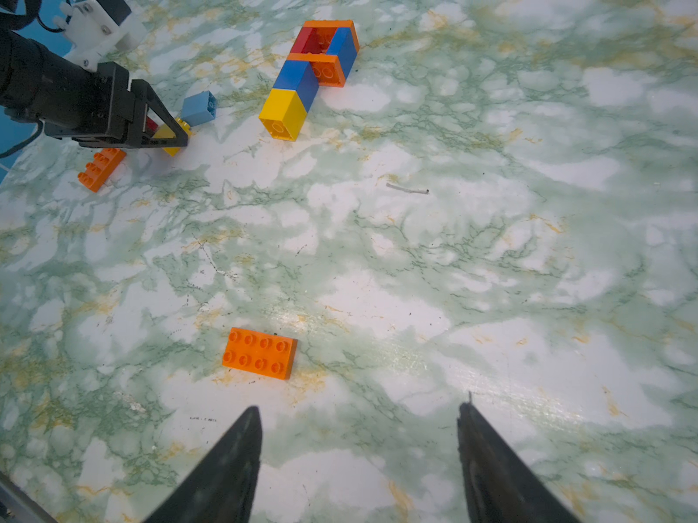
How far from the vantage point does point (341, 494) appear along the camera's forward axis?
215 mm

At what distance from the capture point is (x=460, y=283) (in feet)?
0.788

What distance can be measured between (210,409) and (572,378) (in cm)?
28.7

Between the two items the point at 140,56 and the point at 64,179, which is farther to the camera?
the point at 140,56

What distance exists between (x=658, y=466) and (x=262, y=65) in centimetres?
52.1

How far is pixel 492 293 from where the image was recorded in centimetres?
23.2

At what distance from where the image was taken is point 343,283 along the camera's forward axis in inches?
10.44

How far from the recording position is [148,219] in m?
0.350

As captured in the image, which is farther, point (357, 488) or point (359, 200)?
point (359, 200)

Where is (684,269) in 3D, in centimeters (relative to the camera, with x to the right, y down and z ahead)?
(24.1, 0.6, 20.6)

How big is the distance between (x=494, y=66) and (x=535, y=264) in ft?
0.665

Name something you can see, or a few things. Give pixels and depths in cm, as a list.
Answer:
- loose orange brick (261, 354): 25.3 cm

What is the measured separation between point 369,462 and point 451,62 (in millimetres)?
367

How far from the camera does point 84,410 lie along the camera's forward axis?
291 mm

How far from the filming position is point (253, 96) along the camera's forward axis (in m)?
0.374

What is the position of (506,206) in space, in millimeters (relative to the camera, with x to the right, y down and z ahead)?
(136, -44, 250)

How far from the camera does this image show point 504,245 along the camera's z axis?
0.791 ft

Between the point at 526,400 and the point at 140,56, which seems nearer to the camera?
the point at 526,400
